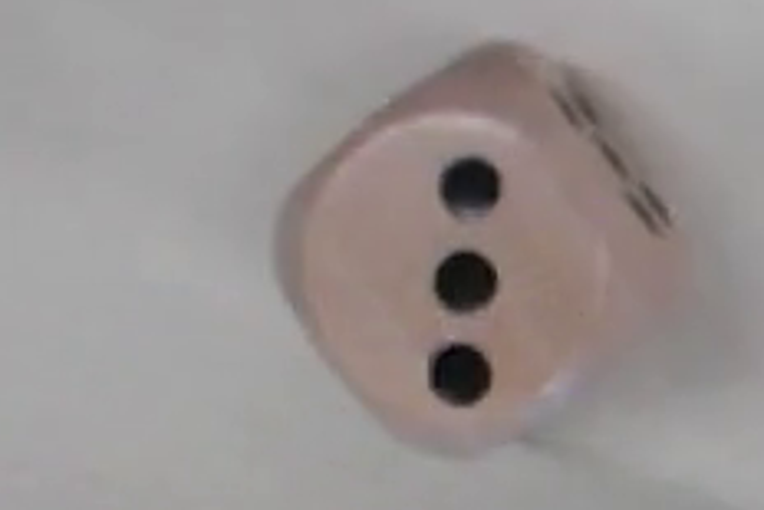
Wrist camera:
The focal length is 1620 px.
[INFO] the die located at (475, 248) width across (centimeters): 3.0
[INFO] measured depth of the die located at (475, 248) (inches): 5.5
